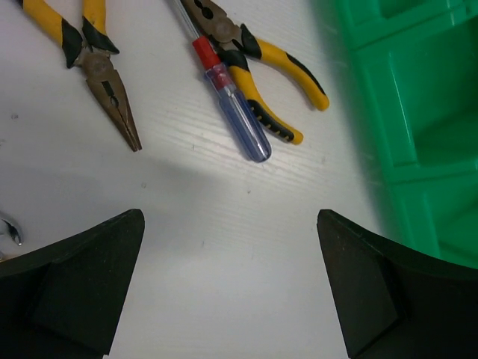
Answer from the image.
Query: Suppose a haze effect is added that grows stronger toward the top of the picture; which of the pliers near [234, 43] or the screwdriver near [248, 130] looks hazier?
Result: the pliers
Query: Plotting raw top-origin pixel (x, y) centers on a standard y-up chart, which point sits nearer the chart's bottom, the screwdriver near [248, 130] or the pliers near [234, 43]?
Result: the pliers
